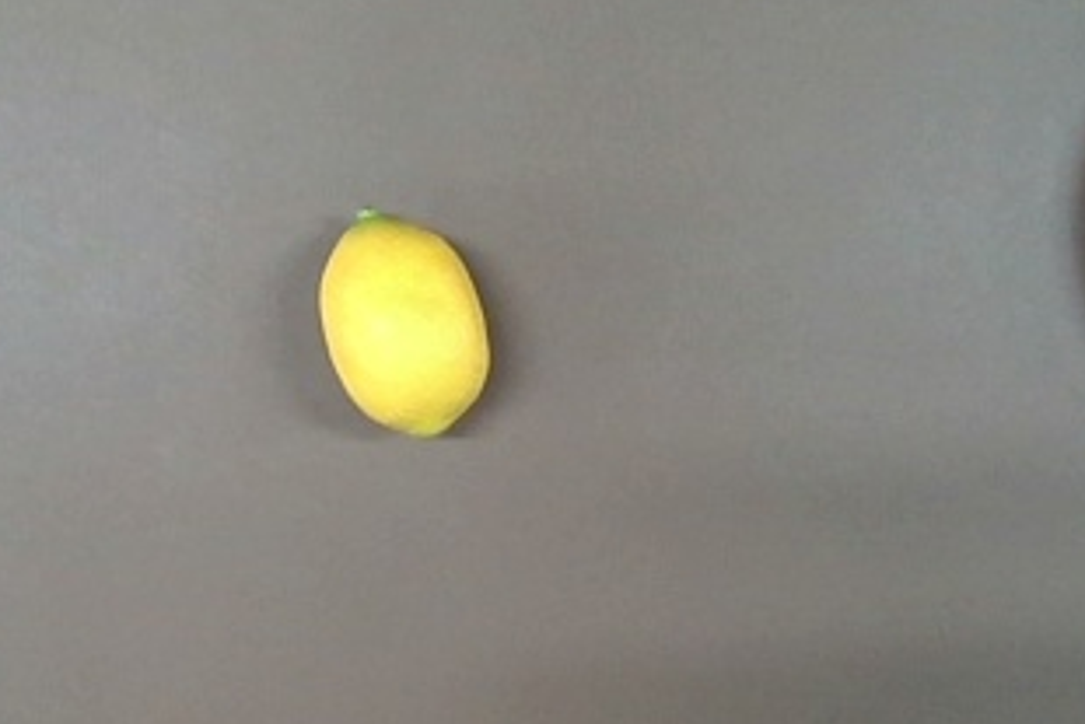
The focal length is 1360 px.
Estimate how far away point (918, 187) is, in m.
0.559
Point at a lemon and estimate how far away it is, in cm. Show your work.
Position in the image: (400, 313)
Endpoints: (376, 212), (432, 436)
Apparent span = sqrt((432 - 376)^2 + (436 - 212)^2) = 231 px
Physical span ≈ 9.2 cm
Distance = focal length * physical span / apparent span = 1360 * 9.2 / 231 = 54.2 cm
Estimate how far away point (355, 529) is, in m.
0.588
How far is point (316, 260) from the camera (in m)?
0.573
